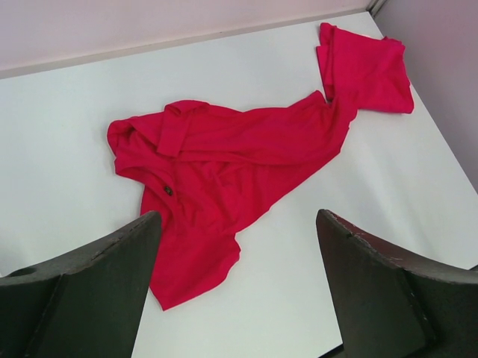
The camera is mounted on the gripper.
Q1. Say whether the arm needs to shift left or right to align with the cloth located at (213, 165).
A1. Left.

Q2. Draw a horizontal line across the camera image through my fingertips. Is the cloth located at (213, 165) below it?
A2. No.

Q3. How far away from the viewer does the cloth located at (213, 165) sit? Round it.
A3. 57 cm.

